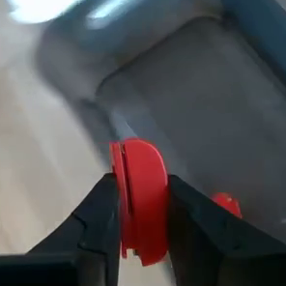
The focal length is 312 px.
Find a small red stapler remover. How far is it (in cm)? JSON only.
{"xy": [137, 195], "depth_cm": 9.2}
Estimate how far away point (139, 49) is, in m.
0.245
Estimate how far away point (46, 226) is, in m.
0.239
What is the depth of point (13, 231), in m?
0.245
